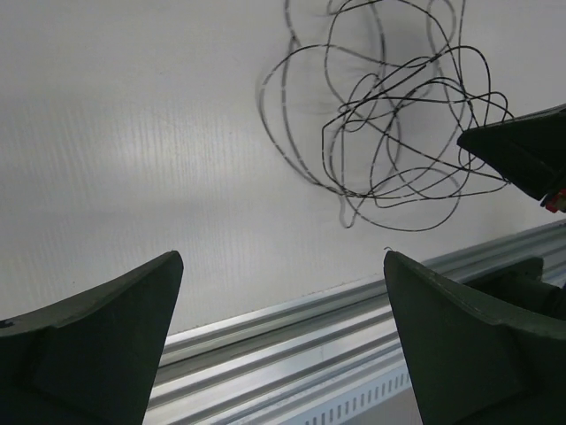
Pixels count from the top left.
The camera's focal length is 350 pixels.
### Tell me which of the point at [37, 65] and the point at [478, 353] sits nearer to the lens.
the point at [478, 353]

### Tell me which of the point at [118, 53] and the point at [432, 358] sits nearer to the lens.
the point at [432, 358]

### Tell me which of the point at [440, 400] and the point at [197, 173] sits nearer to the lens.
the point at [440, 400]

